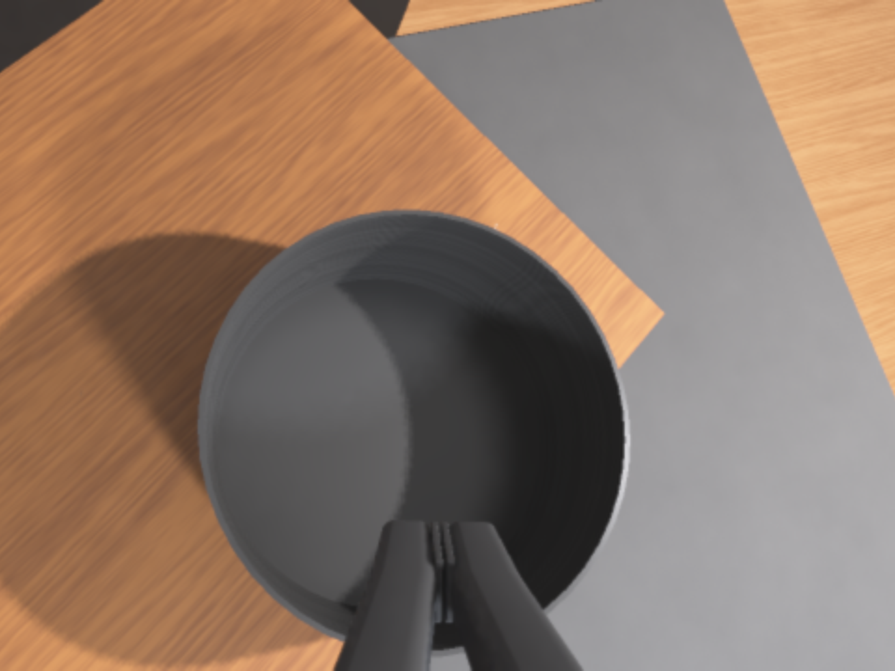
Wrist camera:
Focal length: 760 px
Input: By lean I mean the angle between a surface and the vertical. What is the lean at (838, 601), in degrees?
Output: ~90°
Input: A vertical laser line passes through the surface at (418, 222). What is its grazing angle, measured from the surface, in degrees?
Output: ~2°
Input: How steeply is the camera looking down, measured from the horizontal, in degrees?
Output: ~69°
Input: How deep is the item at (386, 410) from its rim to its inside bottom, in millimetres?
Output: ~74mm
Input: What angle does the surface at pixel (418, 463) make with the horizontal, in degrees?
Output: ~0°
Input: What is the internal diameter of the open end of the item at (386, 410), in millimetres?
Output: ~172mm
